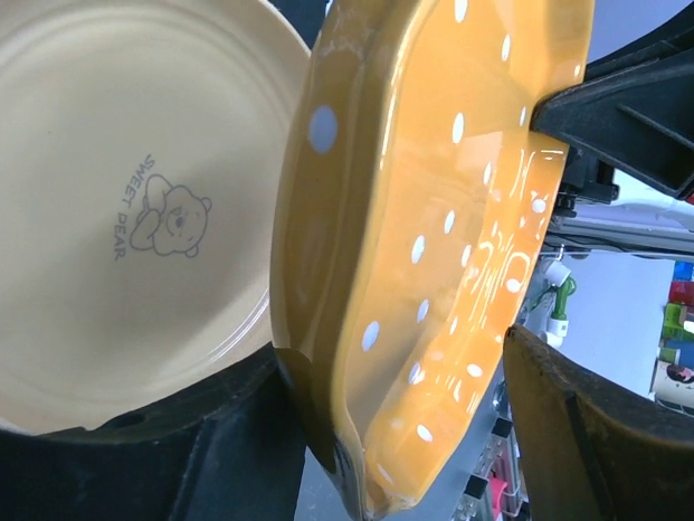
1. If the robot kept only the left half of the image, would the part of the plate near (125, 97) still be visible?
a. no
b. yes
b.
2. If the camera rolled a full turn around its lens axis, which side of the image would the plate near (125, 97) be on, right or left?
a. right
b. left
b.
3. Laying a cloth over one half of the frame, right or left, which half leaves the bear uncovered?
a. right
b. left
a.
